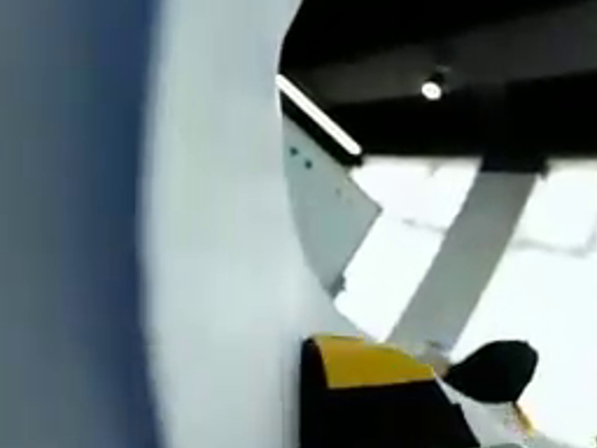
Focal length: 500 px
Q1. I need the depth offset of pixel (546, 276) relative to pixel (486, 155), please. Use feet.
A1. -3.4

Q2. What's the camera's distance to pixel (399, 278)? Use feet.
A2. 12.5

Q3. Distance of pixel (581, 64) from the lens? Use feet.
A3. 7.9

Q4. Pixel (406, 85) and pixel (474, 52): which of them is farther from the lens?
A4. pixel (406, 85)

